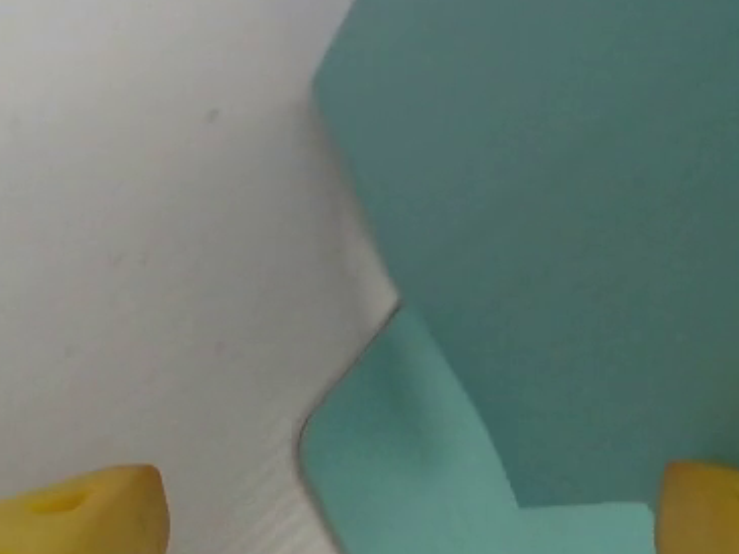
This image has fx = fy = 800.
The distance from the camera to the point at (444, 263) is 12.7 centimetres.
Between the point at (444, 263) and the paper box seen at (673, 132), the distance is 5.3 centimetres.
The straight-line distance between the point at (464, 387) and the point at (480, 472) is 1.7 centimetres.
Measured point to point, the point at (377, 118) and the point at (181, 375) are 5.1 centimetres apart.
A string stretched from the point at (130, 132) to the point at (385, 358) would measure 5.9 centimetres.
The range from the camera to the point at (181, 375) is 12.7 centimetres.
